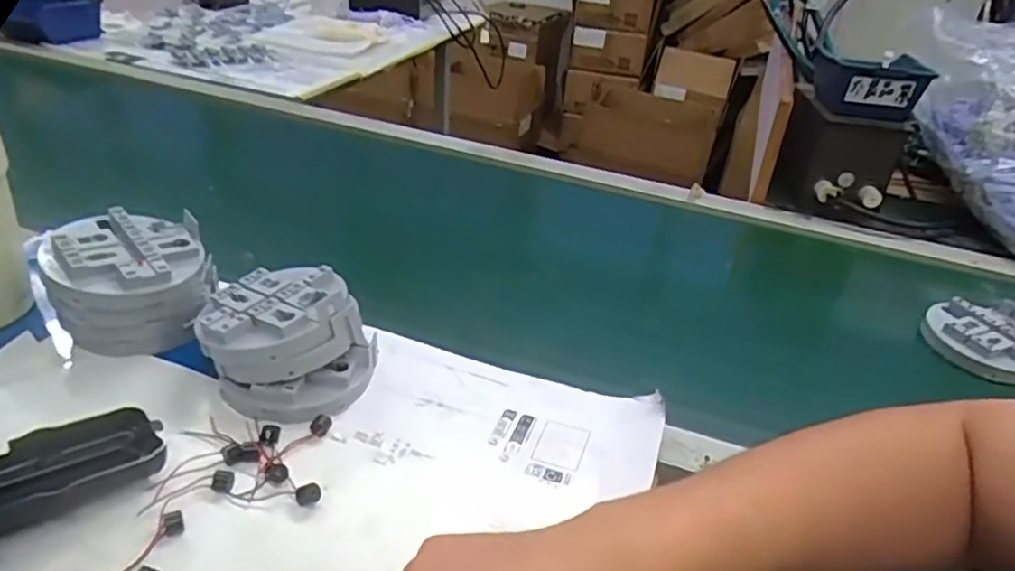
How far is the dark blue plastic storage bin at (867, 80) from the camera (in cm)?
80.2
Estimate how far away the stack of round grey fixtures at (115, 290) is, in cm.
50.5
